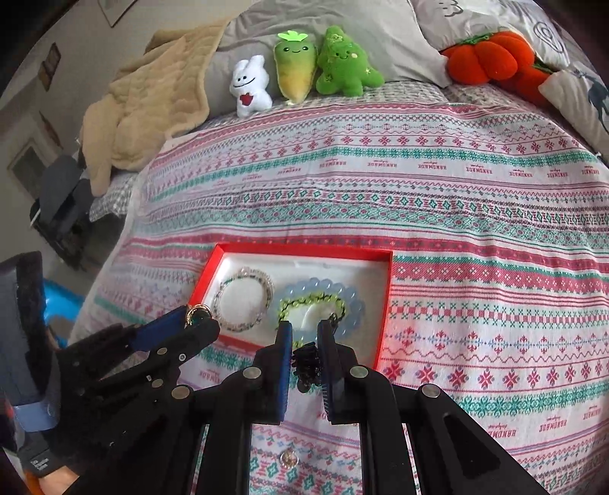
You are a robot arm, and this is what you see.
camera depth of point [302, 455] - 0.153 m
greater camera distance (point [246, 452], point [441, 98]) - point [441, 98]
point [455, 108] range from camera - 0.269 m
